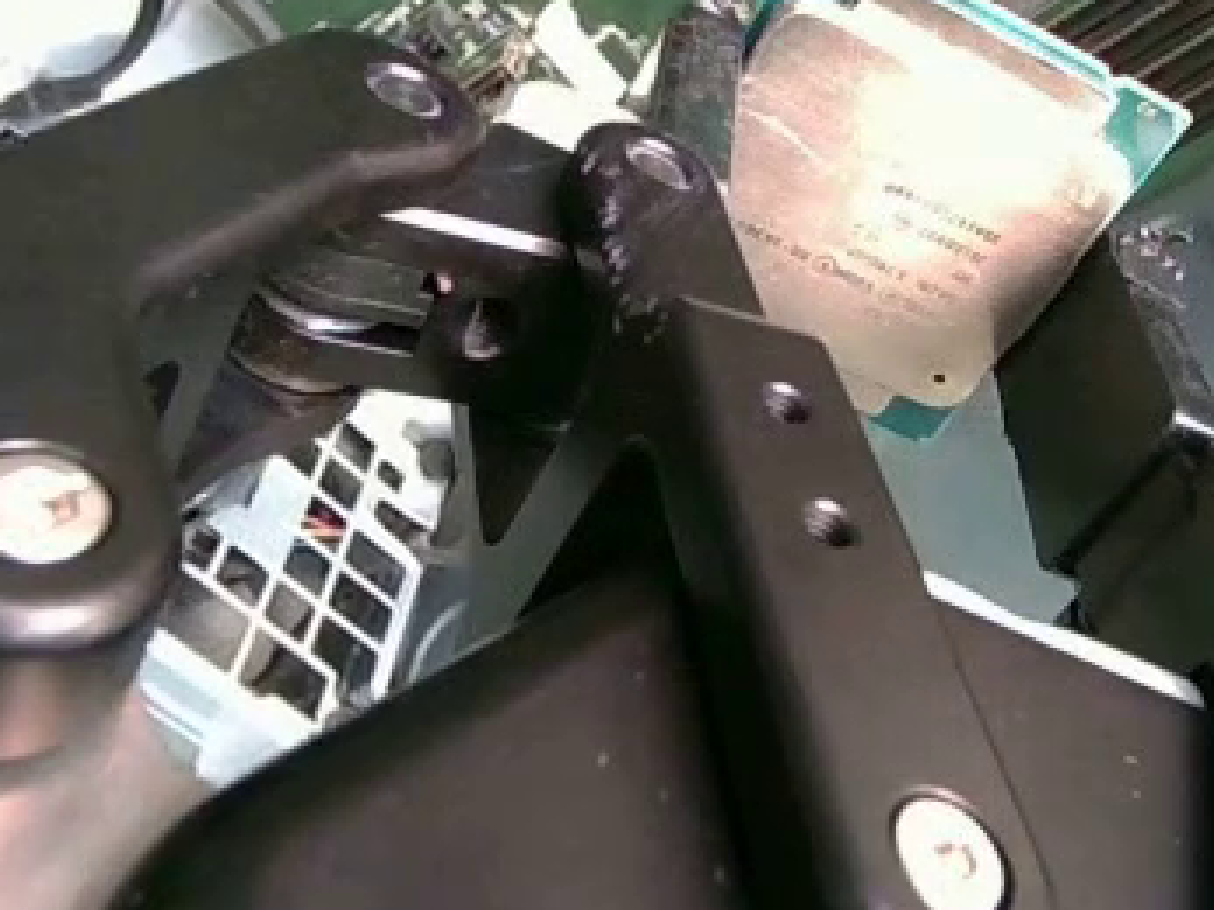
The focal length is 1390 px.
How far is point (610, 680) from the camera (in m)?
0.07
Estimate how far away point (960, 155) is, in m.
0.14
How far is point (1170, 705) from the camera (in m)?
0.09
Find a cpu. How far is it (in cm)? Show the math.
Location: (918, 218)
Opposite edges: (737, 85), (1062, 284)
Apparent size = √((1062 − 737)² + (284 − 85)²) = 381 px
Actual size ≈ 4.1 cm
Distance from the camera = focal length × actual size ÷ apparent size = 1390 × 4.1 ÷ 381 = 15.0 cm
